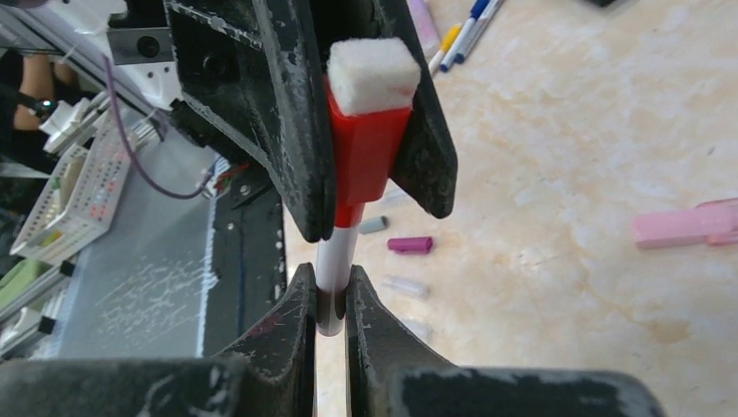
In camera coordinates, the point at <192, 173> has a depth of 715 mm.
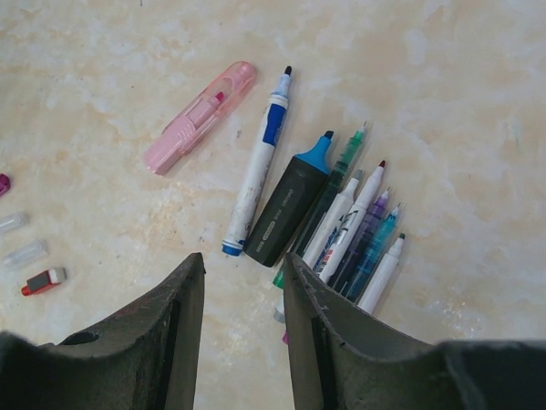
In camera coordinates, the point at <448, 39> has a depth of 261 mm.
